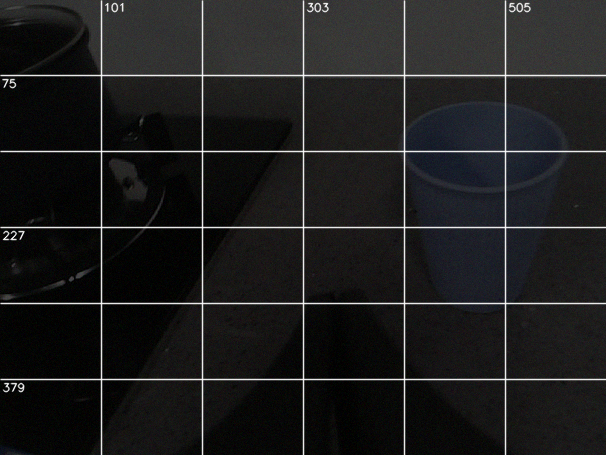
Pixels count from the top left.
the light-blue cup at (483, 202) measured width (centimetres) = 7.6
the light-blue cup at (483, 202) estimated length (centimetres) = 11.6
